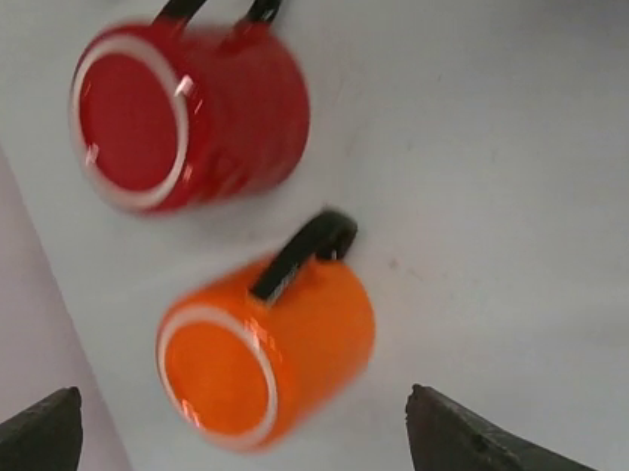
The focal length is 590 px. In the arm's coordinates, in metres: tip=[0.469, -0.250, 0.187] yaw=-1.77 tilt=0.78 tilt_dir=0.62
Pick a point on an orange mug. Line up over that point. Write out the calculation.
Orange mug: at (267, 354)
Spot straight below the gripper: (454, 248)
Offset right in the image ~ -0.049 m
Offset up in the image ~ -0.034 m
Image right, in the arm's axes = (cos(yaw), sin(yaw)) = (cos(-1.77), sin(-1.77)) = (-0.198, -0.980)
Image up, in the arm's axes = (-sin(yaw), cos(yaw)) = (0.980, -0.198)
Move = offset right * image right + offset up * image up = -0.049 * (-0.198, -0.980) + (-0.034) * (0.980, -0.198) = (-0.024, 0.055) m
New position = tip + move = (0.469, -0.250) + (-0.024, 0.055) = (0.445, -0.195) m
Length of the move = sqrt((-0.024)**2 + 0.055**2) = 0.060 m
Already lined up (within 0.02 m)? 0.060 >= 0.02, so no
